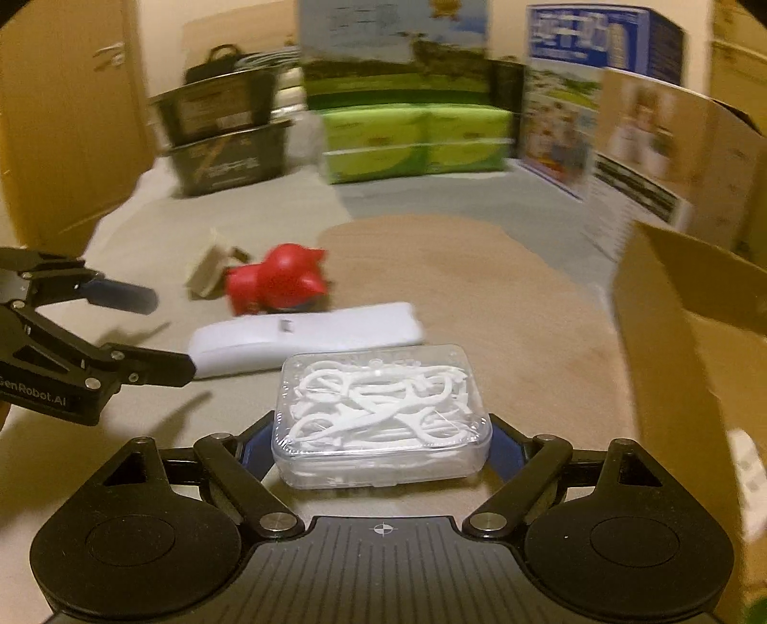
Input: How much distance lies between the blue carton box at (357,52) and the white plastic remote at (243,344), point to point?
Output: 40.7cm
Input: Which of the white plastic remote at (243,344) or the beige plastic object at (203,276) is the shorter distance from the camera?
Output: The white plastic remote
